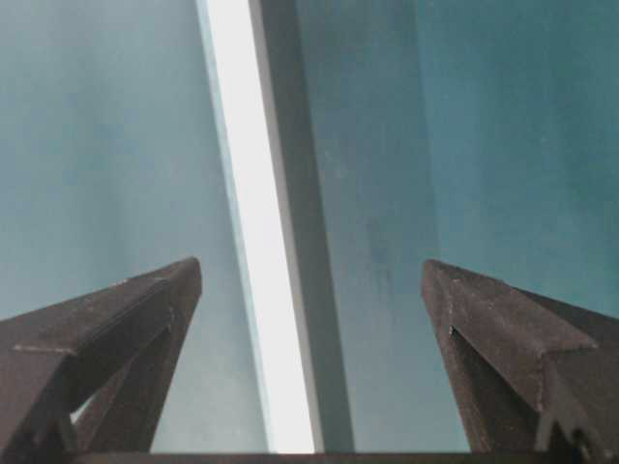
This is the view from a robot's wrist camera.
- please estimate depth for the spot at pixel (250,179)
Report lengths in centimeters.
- 28.0 centimeters
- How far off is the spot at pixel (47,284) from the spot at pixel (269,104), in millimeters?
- 130 millimeters
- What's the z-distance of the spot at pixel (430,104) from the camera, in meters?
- 0.275 meters
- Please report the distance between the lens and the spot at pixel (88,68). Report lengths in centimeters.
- 27.3 centimeters
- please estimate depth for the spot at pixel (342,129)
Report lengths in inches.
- 11.0 inches
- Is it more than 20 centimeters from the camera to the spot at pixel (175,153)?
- yes
